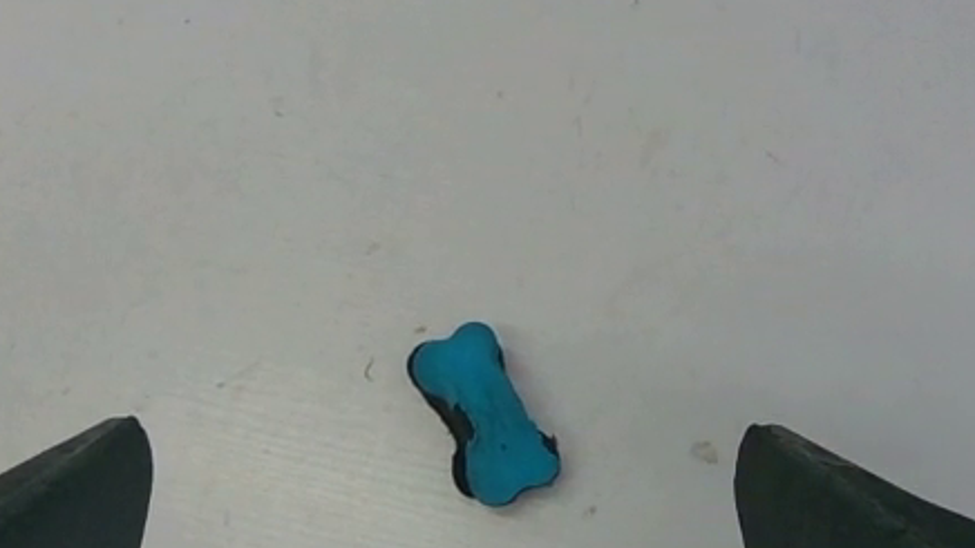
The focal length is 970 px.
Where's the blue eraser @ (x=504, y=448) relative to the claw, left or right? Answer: right
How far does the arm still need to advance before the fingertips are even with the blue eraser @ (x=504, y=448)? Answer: Still 0.127m.
